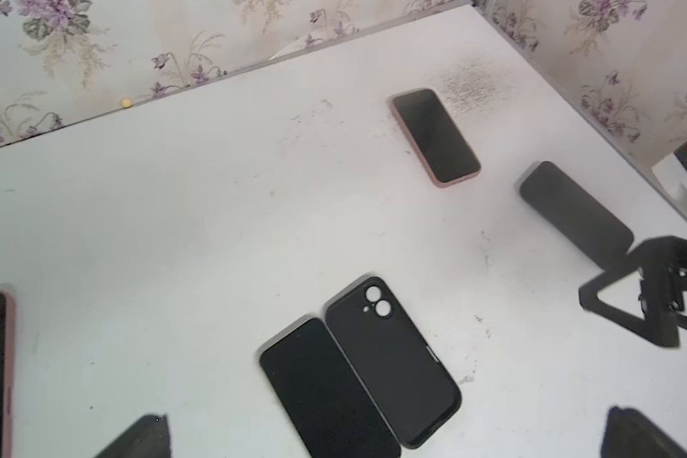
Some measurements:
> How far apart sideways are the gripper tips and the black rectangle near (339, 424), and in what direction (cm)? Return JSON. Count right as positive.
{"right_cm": -4.7}
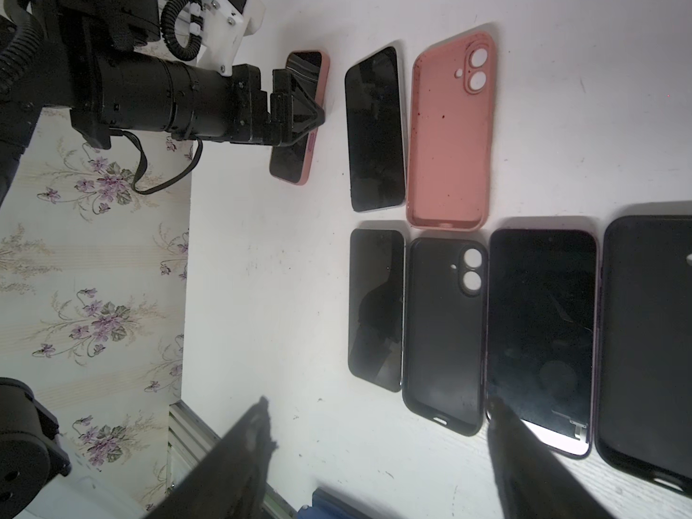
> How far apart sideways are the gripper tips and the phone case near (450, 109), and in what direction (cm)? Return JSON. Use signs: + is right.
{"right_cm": 6.6}
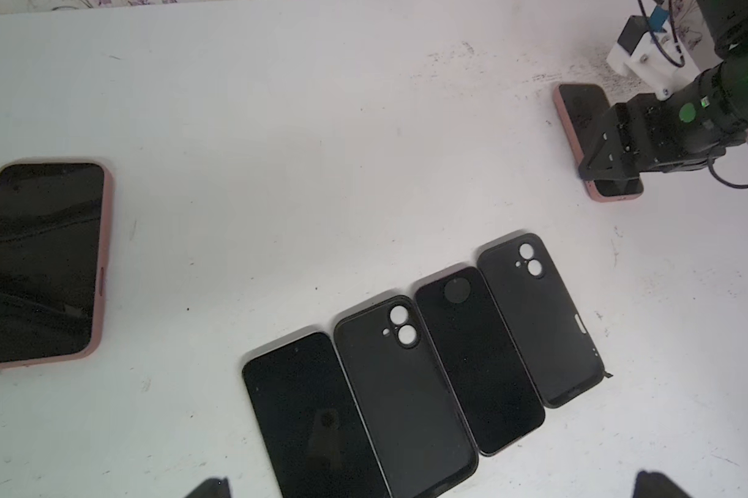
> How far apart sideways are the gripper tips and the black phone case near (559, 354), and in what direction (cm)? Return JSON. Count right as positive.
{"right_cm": 11.7}
